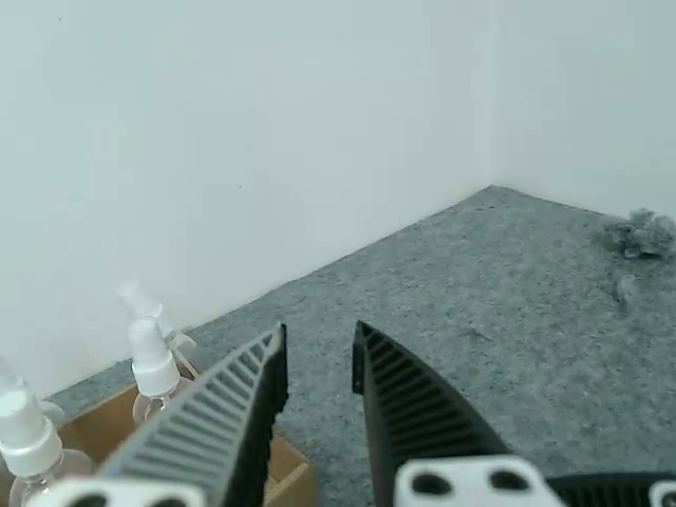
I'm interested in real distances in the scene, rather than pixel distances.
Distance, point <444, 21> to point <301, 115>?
25.7 centimeters.
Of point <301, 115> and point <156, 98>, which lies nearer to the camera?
Point <156, 98>.
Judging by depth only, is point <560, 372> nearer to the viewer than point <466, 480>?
No.
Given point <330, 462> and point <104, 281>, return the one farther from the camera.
Point <104, 281>.
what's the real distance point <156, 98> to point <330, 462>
37.7 centimeters.
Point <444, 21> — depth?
65.6 centimeters.
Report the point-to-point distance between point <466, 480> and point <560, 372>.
41.9 centimeters.
